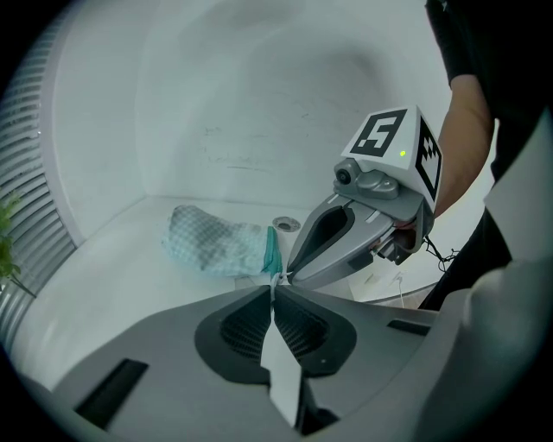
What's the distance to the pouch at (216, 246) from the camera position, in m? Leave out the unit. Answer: 0.191
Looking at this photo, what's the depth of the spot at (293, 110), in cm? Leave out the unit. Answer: 27.0
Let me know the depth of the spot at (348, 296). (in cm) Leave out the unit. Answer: 16.4
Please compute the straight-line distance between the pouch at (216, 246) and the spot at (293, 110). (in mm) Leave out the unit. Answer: 358
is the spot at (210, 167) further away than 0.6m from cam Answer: no
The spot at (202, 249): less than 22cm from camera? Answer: yes
